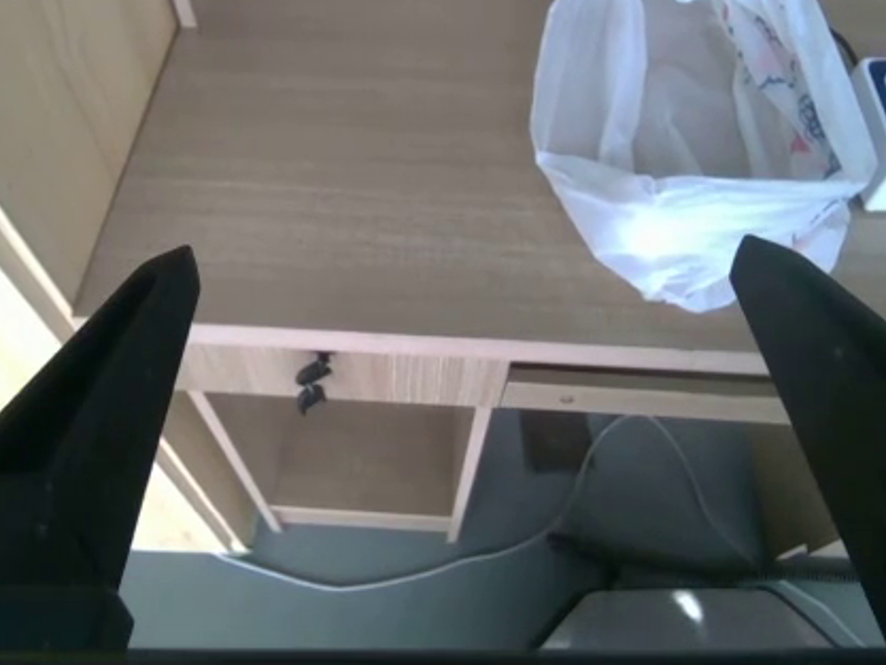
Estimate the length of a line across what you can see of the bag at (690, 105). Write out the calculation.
Actual size ≈ 21.7 cm
Edges: (536, 157), (840, 55)
Size in the image = sqrt((840 - 536)^2 + (157 - 55)^2) = 321 px
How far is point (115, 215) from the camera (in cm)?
53.8
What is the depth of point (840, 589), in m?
1.05
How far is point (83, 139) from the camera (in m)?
0.50
